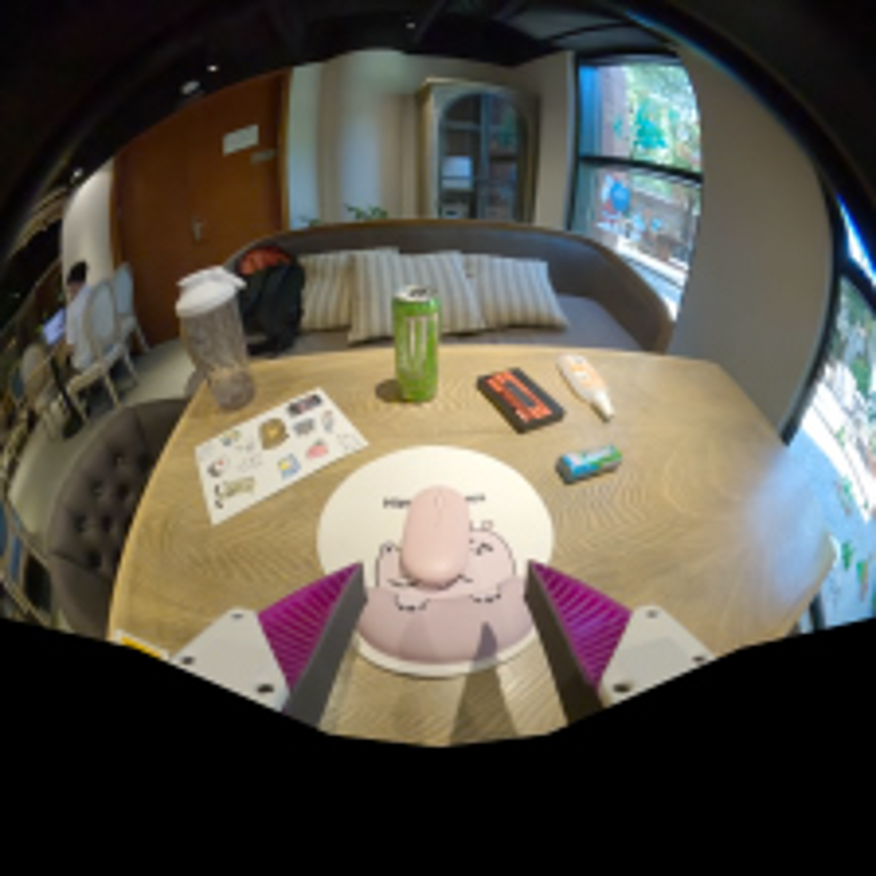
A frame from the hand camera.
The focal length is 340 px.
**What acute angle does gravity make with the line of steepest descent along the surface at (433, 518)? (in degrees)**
~86°

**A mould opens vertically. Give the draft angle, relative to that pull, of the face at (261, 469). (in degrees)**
~89°

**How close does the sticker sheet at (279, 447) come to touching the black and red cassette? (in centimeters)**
~17.6 centimetres

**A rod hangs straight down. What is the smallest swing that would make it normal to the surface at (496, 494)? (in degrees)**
~1°

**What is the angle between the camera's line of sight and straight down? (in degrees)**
~46°

